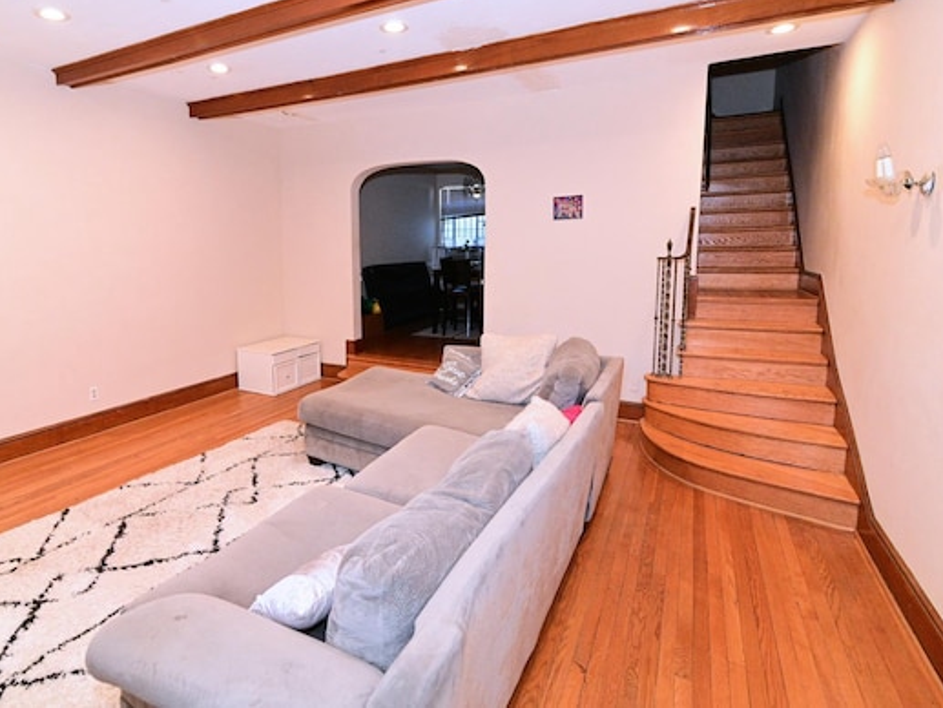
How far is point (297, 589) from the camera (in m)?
1.49
